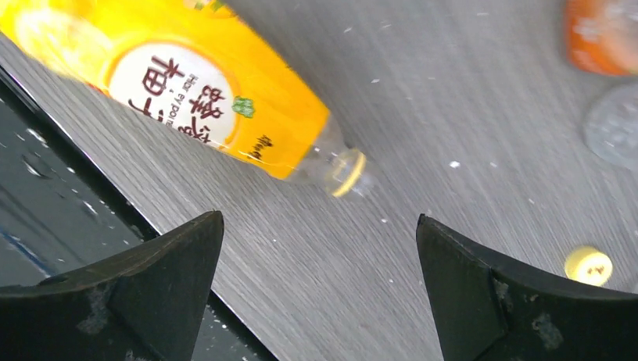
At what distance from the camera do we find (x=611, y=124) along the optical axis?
0.227 metres

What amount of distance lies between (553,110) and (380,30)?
0.134 meters

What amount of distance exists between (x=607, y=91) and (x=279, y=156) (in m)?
0.232

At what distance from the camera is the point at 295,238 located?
9.25 inches

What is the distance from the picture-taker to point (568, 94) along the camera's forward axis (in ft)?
0.748

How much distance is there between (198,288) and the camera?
4.91 inches

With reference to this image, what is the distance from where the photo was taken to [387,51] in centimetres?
20.9

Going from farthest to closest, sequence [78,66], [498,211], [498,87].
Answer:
1. [498,211]
2. [498,87]
3. [78,66]

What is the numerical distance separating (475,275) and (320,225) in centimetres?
15.1

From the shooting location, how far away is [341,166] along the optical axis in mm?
187

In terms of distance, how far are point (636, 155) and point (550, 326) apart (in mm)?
264

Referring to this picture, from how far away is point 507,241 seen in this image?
25.3 centimetres

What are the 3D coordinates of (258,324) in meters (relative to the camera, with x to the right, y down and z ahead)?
(-0.045, 0.107, 0.250)

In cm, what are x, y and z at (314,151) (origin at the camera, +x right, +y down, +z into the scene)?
(-0.2, -1.5, 17.6)

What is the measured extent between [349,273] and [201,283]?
0.459 ft

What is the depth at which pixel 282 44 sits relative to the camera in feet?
0.663

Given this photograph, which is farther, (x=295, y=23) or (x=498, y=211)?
(x=498, y=211)

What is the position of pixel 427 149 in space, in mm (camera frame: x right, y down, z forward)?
(73, -21, 228)

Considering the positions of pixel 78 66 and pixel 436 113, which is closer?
pixel 78 66

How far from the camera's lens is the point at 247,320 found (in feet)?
0.814

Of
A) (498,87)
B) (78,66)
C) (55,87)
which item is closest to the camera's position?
(78,66)

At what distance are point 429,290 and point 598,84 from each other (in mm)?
209

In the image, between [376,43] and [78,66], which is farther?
[376,43]
